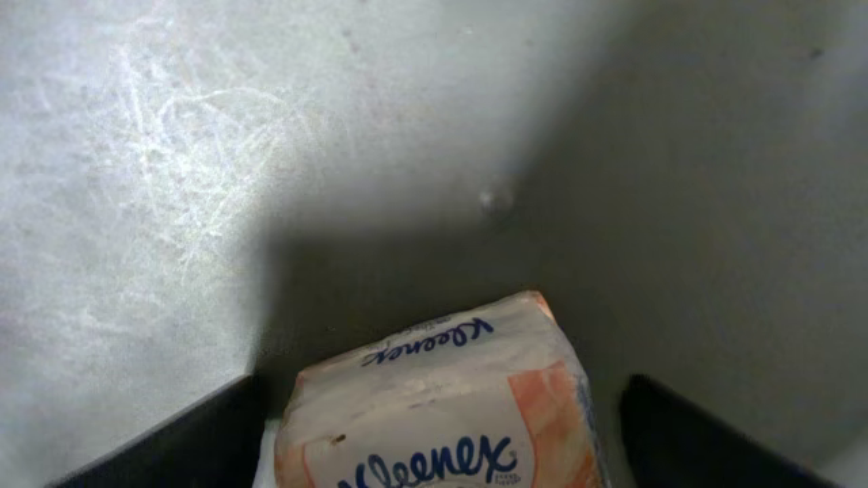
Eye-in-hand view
> Let me know the depth of the Kleenex pack at x=434, y=405. I need it in centimeters. Digits only.
7.0
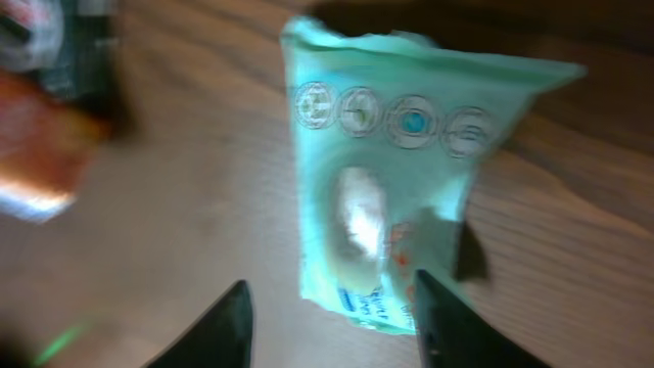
> Let me know the depth of the packet at x=393, y=174. I need it in centimeters. Digits only.
9.9
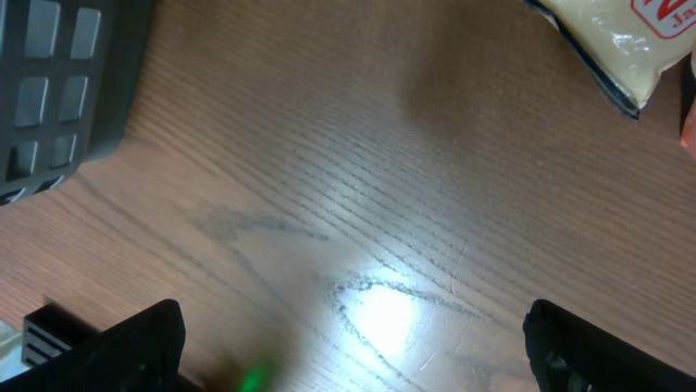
> Let me know the depth of the pale packet at x=609, y=44. I need it in centimeters. Digits only.
13.2
